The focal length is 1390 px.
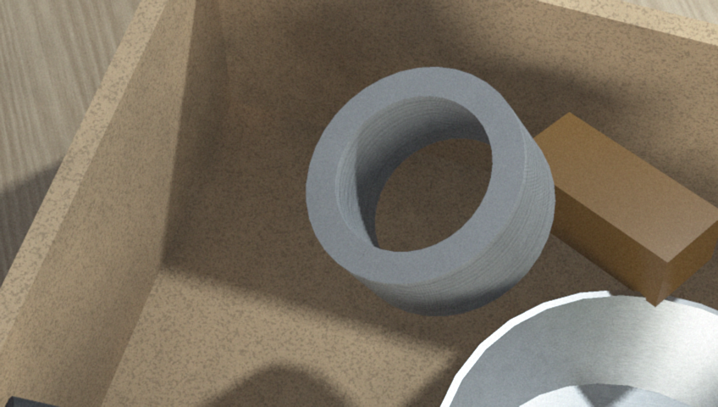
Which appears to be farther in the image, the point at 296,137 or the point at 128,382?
the point at 296,137

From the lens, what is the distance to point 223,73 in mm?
811

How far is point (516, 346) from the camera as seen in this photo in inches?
24.42

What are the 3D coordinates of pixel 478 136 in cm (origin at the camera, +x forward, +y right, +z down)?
(66.7, 5.7, -3.2)

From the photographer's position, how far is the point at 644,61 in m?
0.691

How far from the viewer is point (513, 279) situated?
2.082 feet

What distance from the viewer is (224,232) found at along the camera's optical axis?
0.802 metres

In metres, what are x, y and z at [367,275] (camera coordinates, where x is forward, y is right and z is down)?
(0.617, 0.004, 0.032)

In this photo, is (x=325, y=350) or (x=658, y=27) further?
(x=325, y=350)

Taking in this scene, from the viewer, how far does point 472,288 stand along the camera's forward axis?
2.043 ft

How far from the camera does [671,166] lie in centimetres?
76.1

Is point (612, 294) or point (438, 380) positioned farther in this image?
point (438, 380)

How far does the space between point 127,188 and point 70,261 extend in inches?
2.56

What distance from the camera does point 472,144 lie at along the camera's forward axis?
2.638 feet

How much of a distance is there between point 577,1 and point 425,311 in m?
0.169

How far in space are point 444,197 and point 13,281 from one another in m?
0.295

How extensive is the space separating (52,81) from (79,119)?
0.033 m
